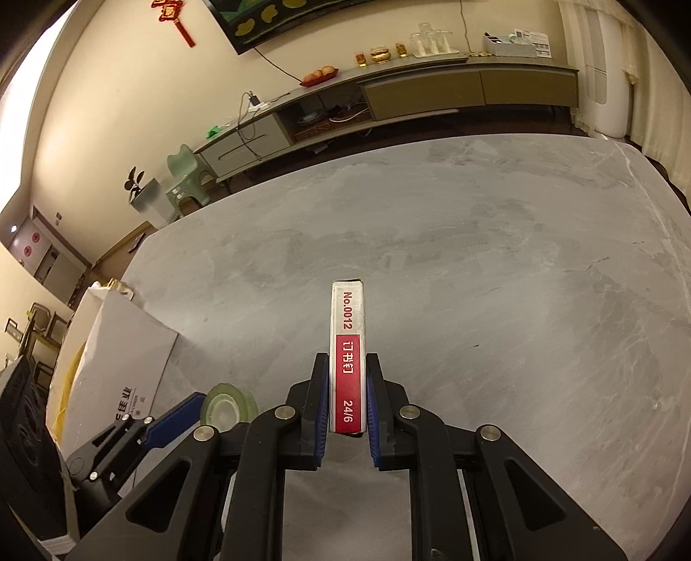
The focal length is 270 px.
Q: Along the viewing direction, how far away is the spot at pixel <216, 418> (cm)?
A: 14.5
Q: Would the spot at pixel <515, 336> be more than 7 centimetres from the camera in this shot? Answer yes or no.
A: yes
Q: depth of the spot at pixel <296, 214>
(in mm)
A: 363
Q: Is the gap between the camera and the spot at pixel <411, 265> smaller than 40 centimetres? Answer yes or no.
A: yes
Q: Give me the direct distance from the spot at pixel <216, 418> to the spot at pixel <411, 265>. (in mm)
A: 205
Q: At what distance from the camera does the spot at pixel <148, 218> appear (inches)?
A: 75.7
